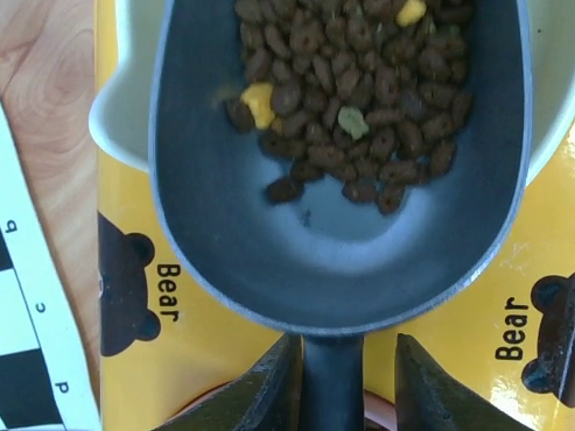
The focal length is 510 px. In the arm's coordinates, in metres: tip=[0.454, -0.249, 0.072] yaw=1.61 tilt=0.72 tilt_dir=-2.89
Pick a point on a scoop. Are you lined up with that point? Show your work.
Scoop: at (328, 270)
Spot straight below the gripper: (348, 343)
Gap right in the picture ≈ -0.005 m
Gap up in the picture ≈ 0.023 m
Picture right, in the arm's axes = (cos(yaw), sin(yaw)) = (cos(1.61), sin(1.61)) = (-0.039, 0.999)
Picture up, in the arm's axes = (-sin(yaw), cos(yaw)) = (-0.999, -0.039)
Move = gap right * picture right + gap up * picture up = -0.005 * (-0.039, 0.999) + 0.023 * (-0.999, -0.039) = (-0.023, -0.006) m
Target = tip + move = (0.454, -0.249) + (-0.023, -0.006) = (0.431, -0.255) m
Distance to move = sqrt((-0.023)^2 + (-0.006)^2) = 0.024 m
Lined up (within 0.02 m)? 0.024 >= 0.02, so no
